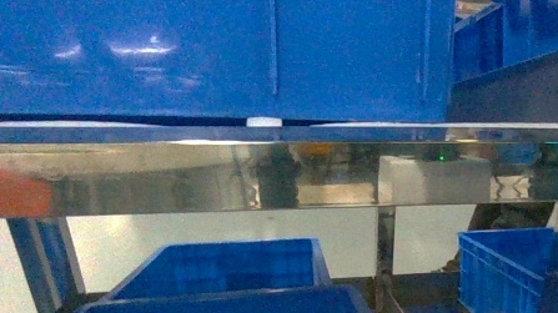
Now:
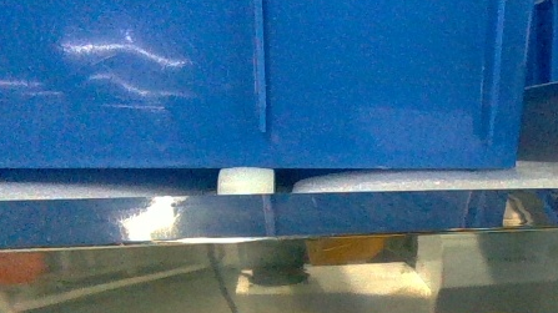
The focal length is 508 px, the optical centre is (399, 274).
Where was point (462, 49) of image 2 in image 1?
[403, 39]
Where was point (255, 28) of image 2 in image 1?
[269, 26]
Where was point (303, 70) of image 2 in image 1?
[300, 53]
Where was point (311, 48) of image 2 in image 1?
[305, 38]
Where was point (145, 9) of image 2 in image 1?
[201, 14]
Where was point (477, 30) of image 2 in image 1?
[413, 27]
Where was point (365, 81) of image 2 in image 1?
[340, 60]
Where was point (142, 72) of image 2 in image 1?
[199, 54]
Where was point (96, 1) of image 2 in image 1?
[172, 10]
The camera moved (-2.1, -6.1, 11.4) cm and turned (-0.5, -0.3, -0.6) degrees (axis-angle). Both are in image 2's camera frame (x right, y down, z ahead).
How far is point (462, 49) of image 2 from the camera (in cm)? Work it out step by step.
Match in image 1: (403, 39)
Lens distortion: small
Without the rotation = (403, 39) rotated by (0.5, 0.3, 0.6) degrees = (408, 34)
Parallax in x = 408 - 462 = -54 px
Pixels from centre = 408 - 399 = 9 px
Depth = (focal length · move right - pixels from centre · move ahead) / parallax = (508 · (-2.1) - 9 · 11.4) / (-54) = (-1066.8 - 102.6) / (-54) = -1169.4 / (-54) = 21.7 cm
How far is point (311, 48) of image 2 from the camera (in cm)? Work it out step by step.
Match in image 1: (305, 38)
Lens distortion: small
Without the rotation = (305, 38) rotated by (0.5, 0.3, 0.6) degrees = (310, 32)
Parallax in y = 32 - 48 = -16 px
Pixels from centre = 32 - 274 = -242 px
Depth = (focal length · move down - pixels from centre · move ahead) / parallax = (508 · (-6.1) - (-242) · 11.4) / (-16) = (-3098.8 - (-2758.8)) / (-16) = -340 / (-16) = 21.2 cm
